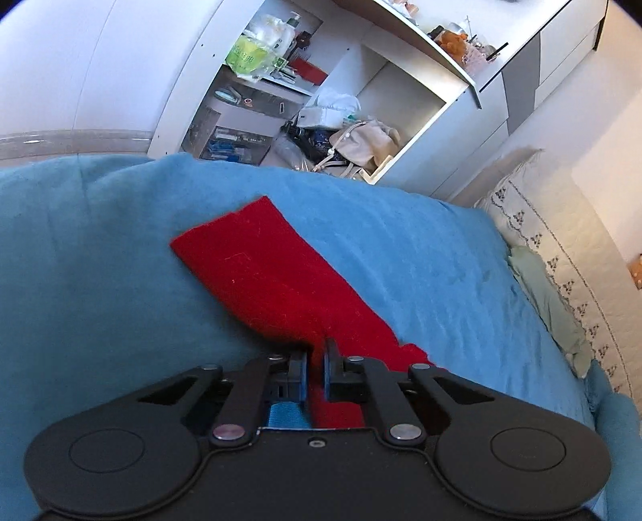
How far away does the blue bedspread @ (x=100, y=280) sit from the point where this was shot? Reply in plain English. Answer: The camera is 4.6 inches from the blue bedspread @ (x=100, y=280).
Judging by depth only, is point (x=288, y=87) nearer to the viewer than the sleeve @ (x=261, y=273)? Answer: No
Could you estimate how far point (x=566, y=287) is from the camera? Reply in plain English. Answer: Looks like 42.9 inches.
